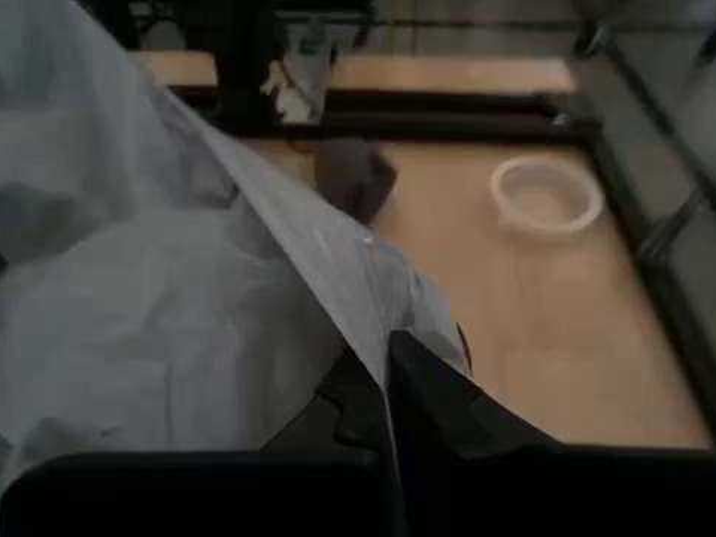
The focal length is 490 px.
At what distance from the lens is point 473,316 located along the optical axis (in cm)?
37.9

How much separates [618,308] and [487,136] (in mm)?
221

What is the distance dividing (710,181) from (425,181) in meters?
1.654

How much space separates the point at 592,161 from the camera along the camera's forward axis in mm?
497

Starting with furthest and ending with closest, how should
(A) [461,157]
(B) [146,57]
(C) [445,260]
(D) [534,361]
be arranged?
(B) [146,57]
(A) [461,157]
(C) [445,260]
(D) [534,361]

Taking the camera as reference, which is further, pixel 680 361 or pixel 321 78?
pixel 321 78

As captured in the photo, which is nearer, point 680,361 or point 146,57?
point 680,361

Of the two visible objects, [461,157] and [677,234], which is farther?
[461,157]

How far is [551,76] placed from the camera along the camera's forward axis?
1.952ft

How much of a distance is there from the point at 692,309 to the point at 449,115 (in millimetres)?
290

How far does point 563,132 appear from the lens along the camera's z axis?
51.4 centimetres

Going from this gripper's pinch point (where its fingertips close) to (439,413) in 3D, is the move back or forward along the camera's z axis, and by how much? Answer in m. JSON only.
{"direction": "back", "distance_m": 0.041}

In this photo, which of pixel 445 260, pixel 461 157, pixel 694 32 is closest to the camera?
pixel 445 260

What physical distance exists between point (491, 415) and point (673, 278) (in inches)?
15.68

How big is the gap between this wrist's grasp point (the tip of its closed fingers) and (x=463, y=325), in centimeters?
27.5

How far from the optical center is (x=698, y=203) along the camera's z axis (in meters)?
0.421

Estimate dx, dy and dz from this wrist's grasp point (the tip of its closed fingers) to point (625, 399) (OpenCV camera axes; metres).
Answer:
(0.181, 0.072, 0.236)

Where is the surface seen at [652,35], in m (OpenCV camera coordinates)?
(1.385, -1.100, 2.343)

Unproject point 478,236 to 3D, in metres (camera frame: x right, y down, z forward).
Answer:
(0.105, -0.028, 0.432)

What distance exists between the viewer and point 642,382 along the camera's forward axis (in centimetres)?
35.4

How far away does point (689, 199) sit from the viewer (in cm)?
42.4

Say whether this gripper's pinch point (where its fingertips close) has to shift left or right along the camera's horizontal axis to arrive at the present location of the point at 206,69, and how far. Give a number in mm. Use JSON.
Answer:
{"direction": "left", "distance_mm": 186}

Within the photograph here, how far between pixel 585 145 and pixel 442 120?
0.150 m

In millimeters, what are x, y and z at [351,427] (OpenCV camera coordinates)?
(-1, 21, 64)

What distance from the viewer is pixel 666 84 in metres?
2.077

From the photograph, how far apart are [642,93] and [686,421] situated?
6.872 feet

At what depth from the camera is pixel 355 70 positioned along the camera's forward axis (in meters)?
0.581
